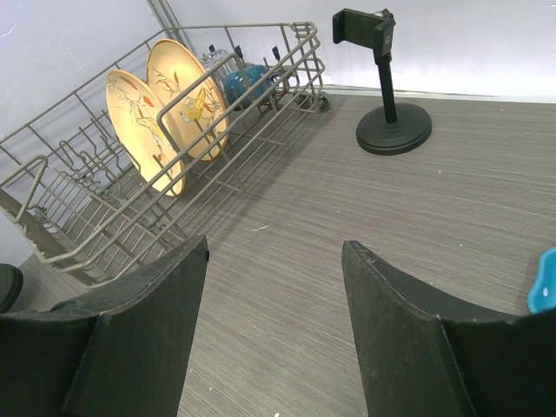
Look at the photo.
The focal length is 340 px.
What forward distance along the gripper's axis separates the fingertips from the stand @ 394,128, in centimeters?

Around 33.6 cm

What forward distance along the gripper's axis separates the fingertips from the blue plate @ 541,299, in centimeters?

Around 4.8 cm

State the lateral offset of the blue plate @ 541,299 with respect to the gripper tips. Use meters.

Right 0.234 m

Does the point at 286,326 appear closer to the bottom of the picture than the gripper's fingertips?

Yes

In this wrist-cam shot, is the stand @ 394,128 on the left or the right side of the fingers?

Right

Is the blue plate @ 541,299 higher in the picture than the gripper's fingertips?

No

